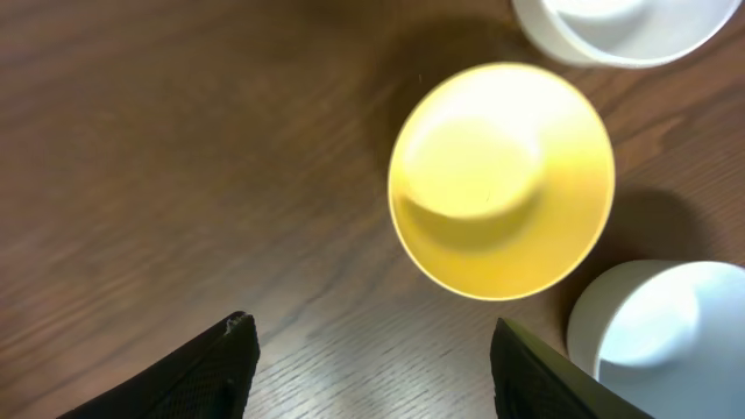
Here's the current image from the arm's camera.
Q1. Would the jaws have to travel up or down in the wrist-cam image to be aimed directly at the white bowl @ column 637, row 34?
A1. up

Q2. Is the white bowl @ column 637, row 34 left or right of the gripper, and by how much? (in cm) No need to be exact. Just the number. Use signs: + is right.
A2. 16

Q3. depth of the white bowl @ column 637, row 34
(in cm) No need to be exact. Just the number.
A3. 22

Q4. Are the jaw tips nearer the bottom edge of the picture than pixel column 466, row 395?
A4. no

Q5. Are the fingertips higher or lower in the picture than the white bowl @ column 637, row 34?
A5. lower

